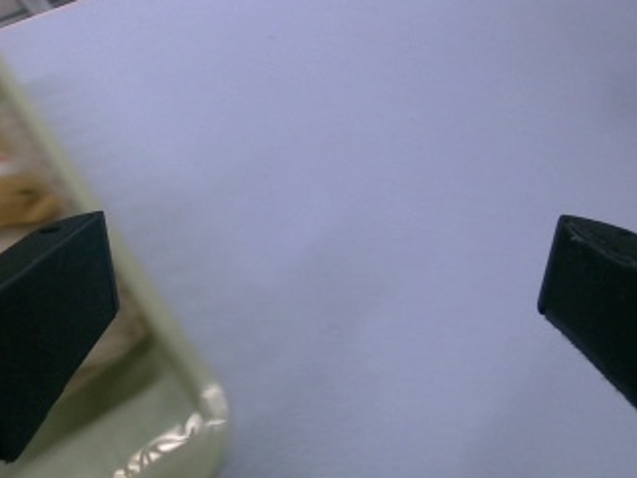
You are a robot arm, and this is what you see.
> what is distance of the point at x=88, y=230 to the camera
8.2cm
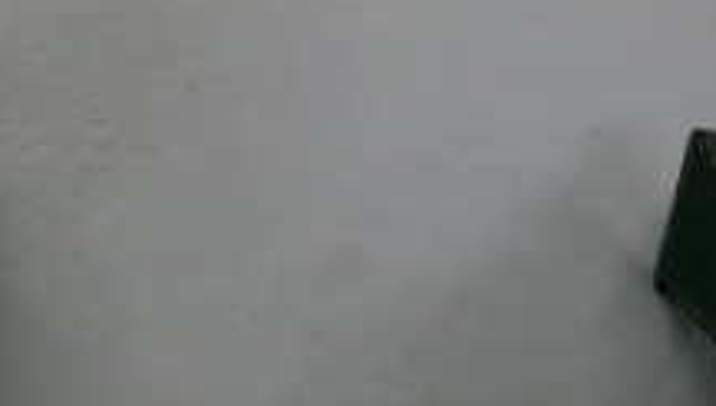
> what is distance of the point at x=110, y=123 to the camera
10.3cm
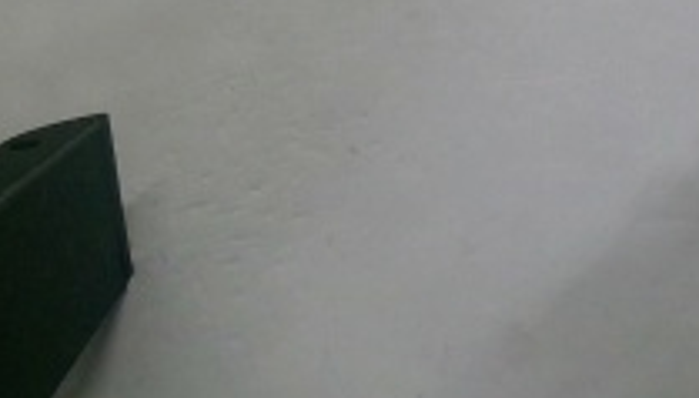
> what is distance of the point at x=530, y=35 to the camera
11.2cm
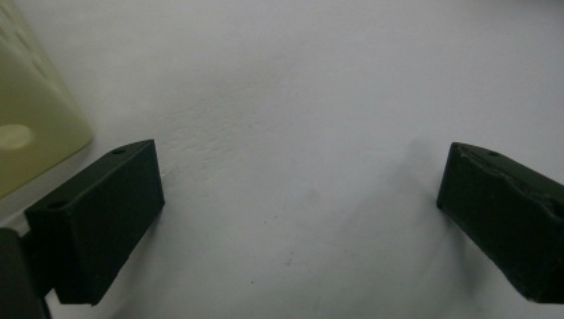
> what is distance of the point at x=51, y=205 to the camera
5.4cm
